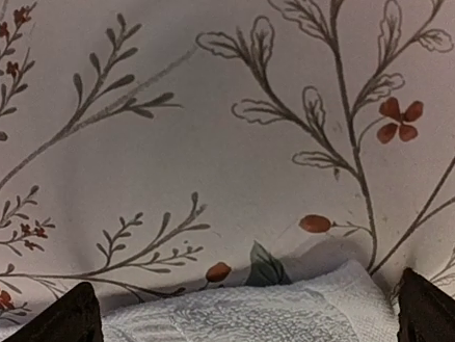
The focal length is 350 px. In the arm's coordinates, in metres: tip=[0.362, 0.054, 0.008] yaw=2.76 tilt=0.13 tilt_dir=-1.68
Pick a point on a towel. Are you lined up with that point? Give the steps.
Towel: at (332, 324)
Going straight down, the gripper lands at: (250, 303)
Gap right in the picture ≈ 0.025 m
Gap up in the picture ≈ -0.009 m
Picture right, in the arm's axes = (cos(yaw), sin(yaw)) = (cos(2.76), sin(2.76)) = (-0.928, 0.372)
Picture up, in the arm's axes = (-sin(yaw), cos(yaw)) = (-0.372, -0.928)
Move = gap right × picture right + gap up × picture up = 0.025 × (-0.928, 0.372) + (-0.009) × (-0.372, -0.928) = (-0.020, 0.018) m
Target = tip + move = (0.362, 0.054) + (-0.020, 0.018) = (0.342, 0.072) m
Length of the move = √((-0.020)² + 0.018²) = 0.027 m
Lined up (within 0.02 m)? 0.027 ≥ 0.02, so no
